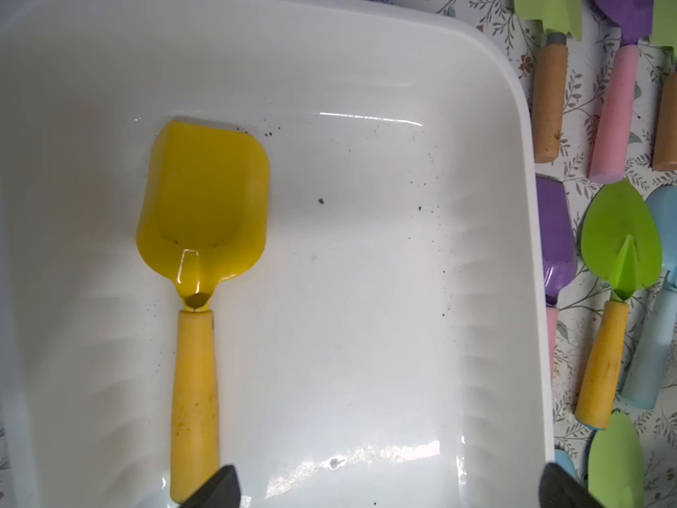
1. Tell me whether the jaws would still fall short of the yellow shovel @ 196,358 once pushed 0.1 m along their axis.
(A) No
(B) Yes
(A)
2. Is the yellow shovel @ 196,358 to the gripper's left or to its right?
(A) right
(B) left
(B)
